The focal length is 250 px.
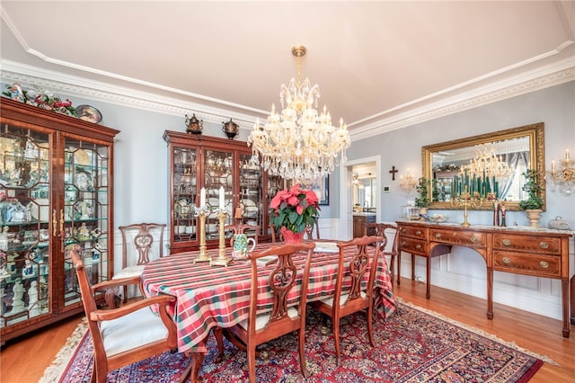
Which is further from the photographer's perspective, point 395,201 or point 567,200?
point 395,201

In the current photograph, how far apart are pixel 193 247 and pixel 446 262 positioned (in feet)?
11.4

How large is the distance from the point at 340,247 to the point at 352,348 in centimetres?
94

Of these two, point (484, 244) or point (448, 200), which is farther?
point (448, 200)

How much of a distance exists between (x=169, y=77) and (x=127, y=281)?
222cm

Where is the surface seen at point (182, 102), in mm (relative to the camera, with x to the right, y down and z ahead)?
(-1454, -1242, 3410)

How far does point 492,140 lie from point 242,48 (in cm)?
307

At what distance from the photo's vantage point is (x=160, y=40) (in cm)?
215

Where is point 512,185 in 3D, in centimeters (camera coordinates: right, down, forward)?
(259, -7, 283)

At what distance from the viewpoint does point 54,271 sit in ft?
7.50

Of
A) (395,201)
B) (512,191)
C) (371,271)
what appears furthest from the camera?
(395,201)

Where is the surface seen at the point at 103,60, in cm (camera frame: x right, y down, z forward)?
(-182, -130, 244)

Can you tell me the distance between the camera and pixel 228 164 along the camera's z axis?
3.53 m

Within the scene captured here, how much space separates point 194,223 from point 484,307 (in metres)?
3.62

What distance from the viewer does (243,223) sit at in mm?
3668

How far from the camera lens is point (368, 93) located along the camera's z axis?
10.4 feet

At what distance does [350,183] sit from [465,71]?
2.74 meters

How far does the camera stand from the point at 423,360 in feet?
6.06

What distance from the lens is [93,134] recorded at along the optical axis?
2582mm

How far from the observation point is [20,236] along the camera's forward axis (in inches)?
84.4

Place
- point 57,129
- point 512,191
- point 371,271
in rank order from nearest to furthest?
1. point 371,271
2. point 57,129
3. point 512,191

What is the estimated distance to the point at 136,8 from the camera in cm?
180

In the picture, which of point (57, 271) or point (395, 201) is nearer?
point (57, 271)
